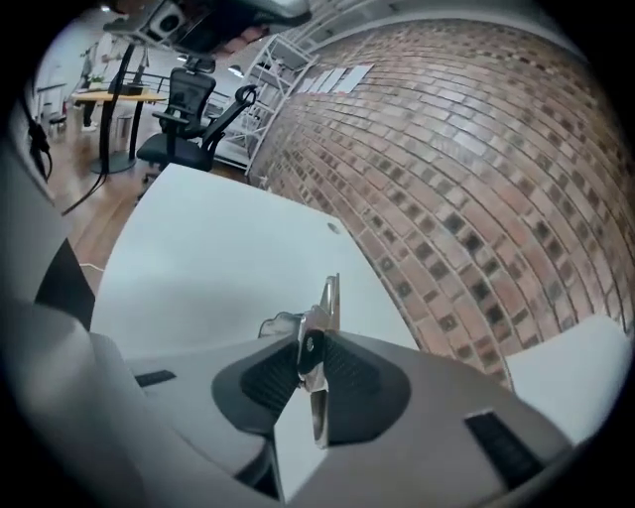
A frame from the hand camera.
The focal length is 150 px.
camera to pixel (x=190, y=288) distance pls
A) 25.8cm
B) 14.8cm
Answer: B
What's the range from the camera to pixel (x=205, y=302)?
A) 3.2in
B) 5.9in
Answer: B
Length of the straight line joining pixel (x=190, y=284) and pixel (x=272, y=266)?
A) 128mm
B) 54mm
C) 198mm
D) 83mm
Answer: A
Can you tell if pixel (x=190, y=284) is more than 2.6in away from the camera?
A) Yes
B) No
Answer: A
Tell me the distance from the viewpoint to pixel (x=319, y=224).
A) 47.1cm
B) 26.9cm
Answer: A
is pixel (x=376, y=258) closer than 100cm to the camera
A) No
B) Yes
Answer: B
